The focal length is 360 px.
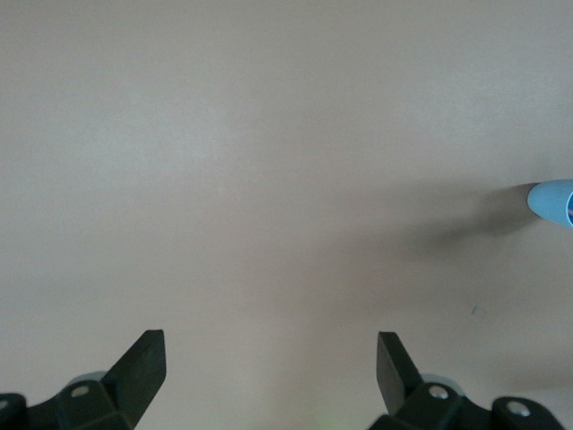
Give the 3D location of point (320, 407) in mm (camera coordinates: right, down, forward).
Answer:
(64, 355, 659)

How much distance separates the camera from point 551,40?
558 mm

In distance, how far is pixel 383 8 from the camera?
55.3cm

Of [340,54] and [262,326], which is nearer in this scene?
[340,54]

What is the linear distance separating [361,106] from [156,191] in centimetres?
36.2

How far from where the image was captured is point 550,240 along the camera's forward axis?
0.608 metres

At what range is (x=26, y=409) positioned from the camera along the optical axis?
4.21 inches

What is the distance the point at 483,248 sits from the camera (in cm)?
61.1

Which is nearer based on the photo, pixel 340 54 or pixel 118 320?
pixel 340 54

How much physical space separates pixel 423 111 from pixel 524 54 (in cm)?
18.0

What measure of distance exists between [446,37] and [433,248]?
33.9 centimetres

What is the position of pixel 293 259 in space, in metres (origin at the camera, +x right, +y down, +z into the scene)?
(0.013, 0.075, 0.616)

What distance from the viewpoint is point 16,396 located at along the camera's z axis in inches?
4.14

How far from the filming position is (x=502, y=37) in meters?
0.558

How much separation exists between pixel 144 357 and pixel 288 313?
1.690ft

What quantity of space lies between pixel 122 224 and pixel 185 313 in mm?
186

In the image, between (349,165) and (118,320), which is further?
(118,320)

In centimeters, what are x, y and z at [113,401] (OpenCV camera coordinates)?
(-5.5, 5.9, 11.5)

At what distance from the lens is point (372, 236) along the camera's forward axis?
1.999 feet

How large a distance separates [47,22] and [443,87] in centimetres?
62.7

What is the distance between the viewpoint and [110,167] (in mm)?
594
